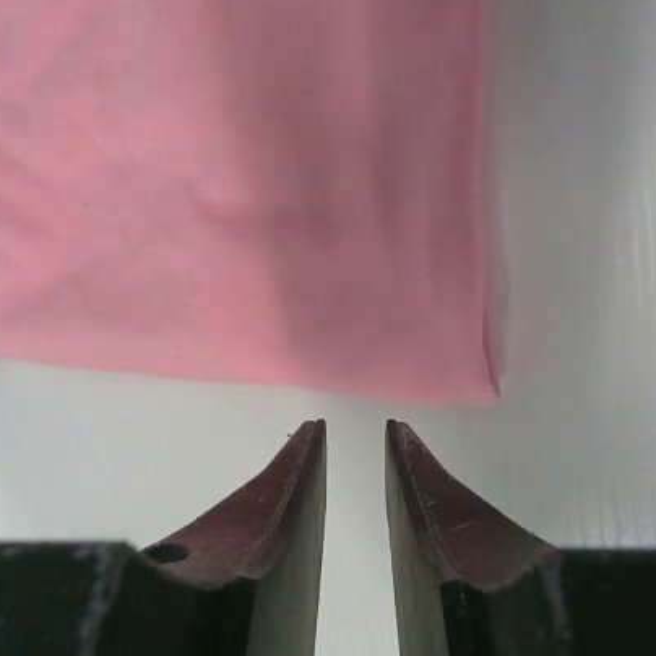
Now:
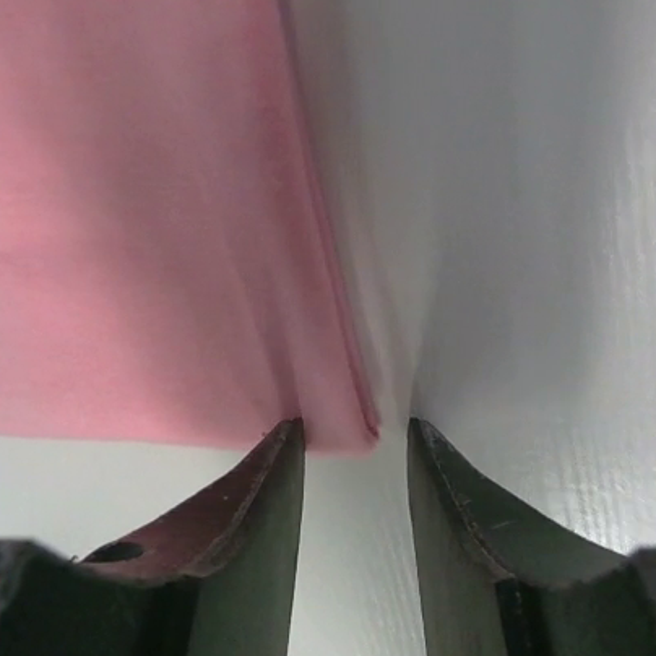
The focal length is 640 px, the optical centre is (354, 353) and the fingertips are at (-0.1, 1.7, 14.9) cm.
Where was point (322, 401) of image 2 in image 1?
[453, 358]
